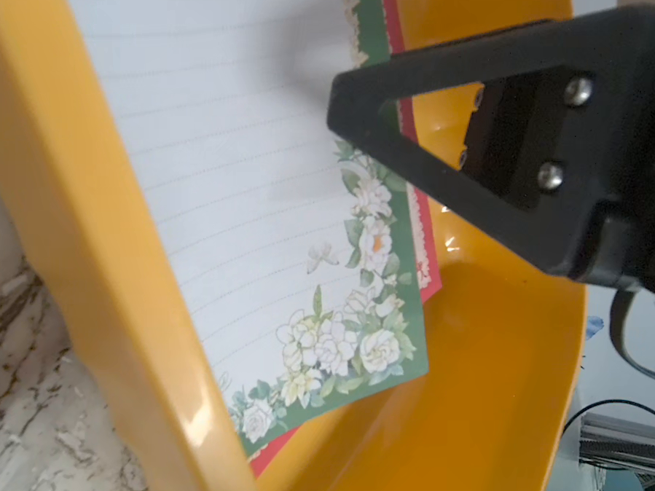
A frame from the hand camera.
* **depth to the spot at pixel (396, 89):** 13.3 cm
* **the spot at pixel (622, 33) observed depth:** 11.8 cm
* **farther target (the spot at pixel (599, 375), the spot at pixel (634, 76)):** the spot at pixel (599, 375)
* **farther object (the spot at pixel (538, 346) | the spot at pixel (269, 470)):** the spot at pixel (538, 346)
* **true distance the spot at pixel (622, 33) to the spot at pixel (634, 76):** 0.9 cm
